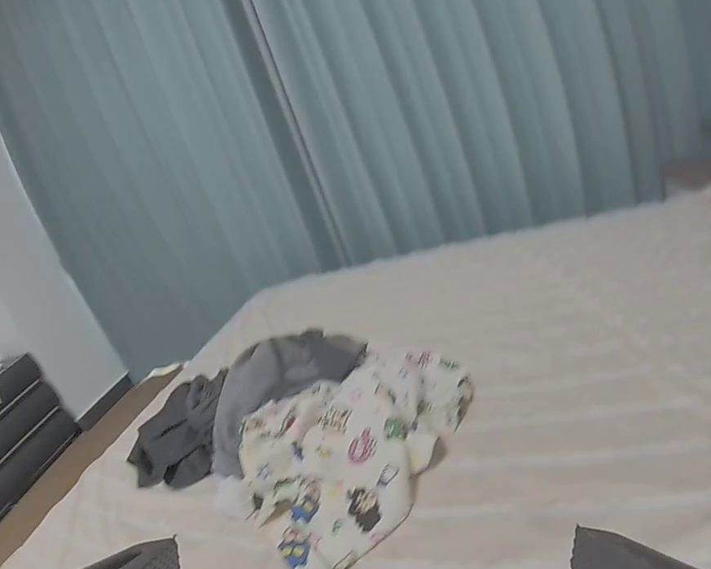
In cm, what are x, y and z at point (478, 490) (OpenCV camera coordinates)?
(15.2, 25.1, 46.7)

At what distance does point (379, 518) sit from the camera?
474 mm

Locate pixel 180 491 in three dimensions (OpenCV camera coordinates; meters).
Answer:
(-0.316, 0.362, 0.664)

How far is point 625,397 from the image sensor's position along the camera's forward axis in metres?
0.509

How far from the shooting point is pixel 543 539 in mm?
368

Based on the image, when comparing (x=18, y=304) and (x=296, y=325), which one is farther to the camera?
(x=18, y=304)

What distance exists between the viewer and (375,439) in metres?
0.558

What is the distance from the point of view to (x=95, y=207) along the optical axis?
6.537 ft

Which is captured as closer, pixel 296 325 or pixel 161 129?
pixel 296 325

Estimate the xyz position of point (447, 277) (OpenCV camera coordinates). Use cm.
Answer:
(25.3, -2.0, 114.6)

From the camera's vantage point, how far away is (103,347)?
2.320 m

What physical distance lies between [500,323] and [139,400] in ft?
7.161

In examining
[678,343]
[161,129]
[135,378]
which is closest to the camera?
[678,343]

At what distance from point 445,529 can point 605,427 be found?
0.248 m

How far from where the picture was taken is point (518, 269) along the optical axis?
1034mm

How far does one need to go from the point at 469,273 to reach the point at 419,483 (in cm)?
71.1

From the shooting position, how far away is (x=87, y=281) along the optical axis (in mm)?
2203

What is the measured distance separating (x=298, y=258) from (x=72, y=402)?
1557 mm

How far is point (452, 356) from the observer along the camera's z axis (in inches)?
30.32

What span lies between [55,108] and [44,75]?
19.0 cm

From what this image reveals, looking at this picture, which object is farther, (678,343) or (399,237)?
(399,237)

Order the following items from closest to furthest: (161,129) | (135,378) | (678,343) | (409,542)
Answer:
(409,542) → (678,343) → (161,129) → (135,378)

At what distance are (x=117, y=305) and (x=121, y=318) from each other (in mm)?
84
